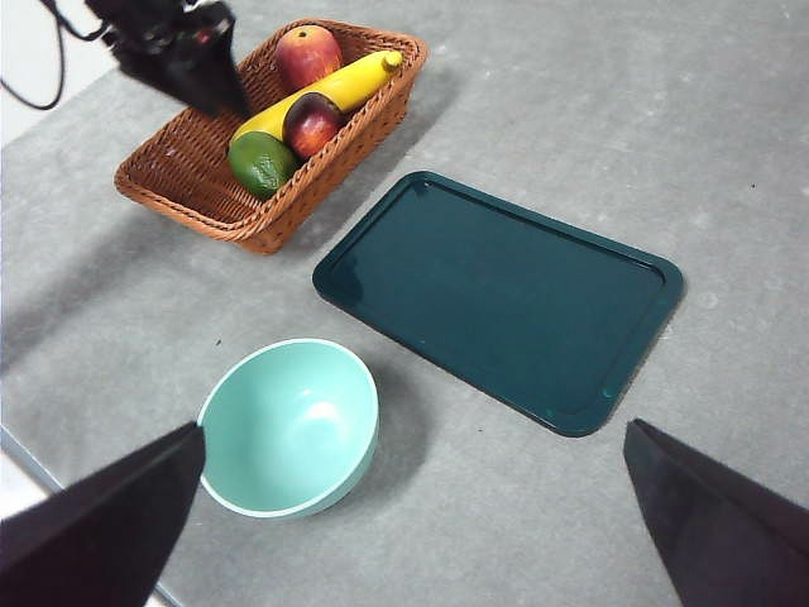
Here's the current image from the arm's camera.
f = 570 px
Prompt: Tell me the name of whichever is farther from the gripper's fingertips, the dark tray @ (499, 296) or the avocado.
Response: the avocado

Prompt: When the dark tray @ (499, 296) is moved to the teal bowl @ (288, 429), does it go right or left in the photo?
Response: left

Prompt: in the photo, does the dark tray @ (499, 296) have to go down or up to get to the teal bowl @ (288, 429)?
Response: down

